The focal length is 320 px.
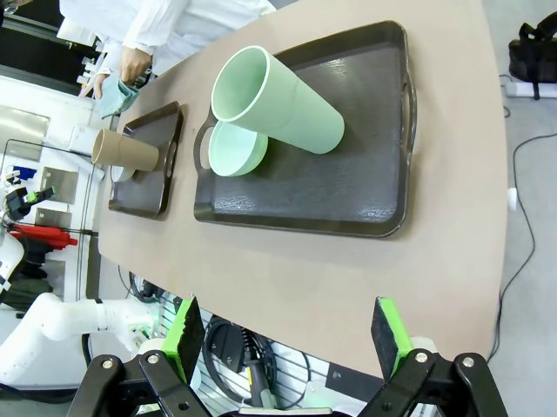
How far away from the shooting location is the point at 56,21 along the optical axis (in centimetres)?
259.8

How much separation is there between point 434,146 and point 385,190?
7.8 centimetres

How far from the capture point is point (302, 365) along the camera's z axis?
0.569m

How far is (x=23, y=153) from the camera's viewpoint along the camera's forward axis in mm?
2995

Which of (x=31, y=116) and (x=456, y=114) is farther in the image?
(x=31, y=116)

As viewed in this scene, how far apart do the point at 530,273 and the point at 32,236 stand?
4516 mm

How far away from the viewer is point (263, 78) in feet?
1.136

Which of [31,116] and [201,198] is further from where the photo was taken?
[31,116]

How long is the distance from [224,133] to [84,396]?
470 mm

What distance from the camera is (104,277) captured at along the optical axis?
131.12 inches

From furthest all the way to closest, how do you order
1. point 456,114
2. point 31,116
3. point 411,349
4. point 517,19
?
point 31,116 → point 517,19 → point 456,114 → point 411,349

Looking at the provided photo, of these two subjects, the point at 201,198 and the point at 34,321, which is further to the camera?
the point at 34,321

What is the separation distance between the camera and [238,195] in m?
0.518

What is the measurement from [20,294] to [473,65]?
4.494 metres

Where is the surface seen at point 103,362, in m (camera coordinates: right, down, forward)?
(-0.059, 0.049, 0.085)

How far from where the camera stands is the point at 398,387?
7.7 centimetres

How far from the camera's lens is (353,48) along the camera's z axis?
1.322 ft

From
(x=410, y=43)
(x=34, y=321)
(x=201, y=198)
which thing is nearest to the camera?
(x=410, y=43)

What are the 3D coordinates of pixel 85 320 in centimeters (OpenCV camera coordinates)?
(-58.8, 31.2, 78.2)

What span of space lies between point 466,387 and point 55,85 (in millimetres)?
4553

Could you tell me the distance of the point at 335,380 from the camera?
1.652 feet

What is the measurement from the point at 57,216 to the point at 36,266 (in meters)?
0.724

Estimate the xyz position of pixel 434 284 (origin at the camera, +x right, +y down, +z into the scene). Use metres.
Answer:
(0.162, 0.073, 0.305)
